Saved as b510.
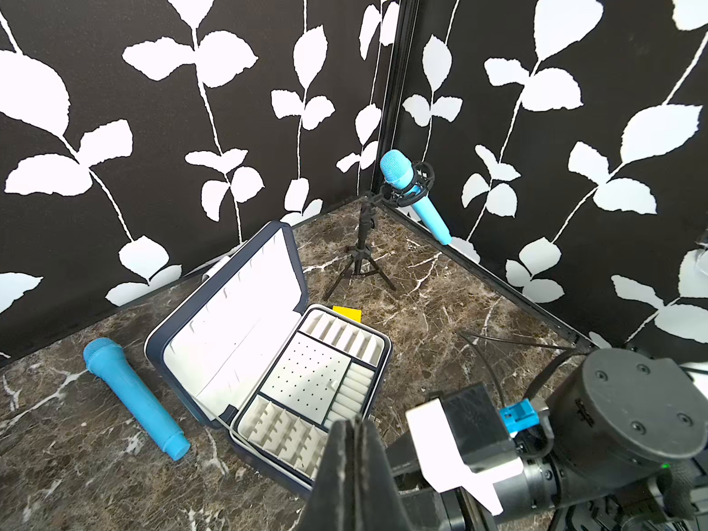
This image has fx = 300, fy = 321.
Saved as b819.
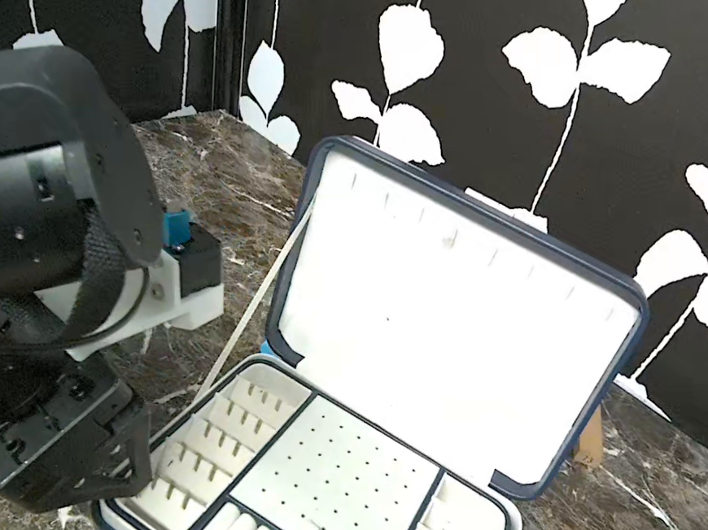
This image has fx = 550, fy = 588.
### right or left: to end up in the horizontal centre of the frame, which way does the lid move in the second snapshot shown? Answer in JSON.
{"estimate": "left"}

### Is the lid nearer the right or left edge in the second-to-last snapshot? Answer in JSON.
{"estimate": "left"}

